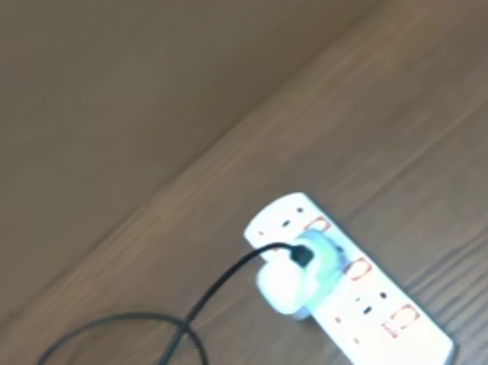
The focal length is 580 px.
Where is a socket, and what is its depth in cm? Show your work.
Location: (374, 321)
Edge pixels: (321, 326), (378, 270)
Span in the image = √((378 - 321)² + (326 - 270)²) = 80 px
Physical span ≈ 6.4 cm
Depth = focal length × physical span / span in the image = 580 × 6.4 / 80 = 46.4 cm
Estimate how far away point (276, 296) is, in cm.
46.1
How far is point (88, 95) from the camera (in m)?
0.509
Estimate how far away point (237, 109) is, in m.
0.614
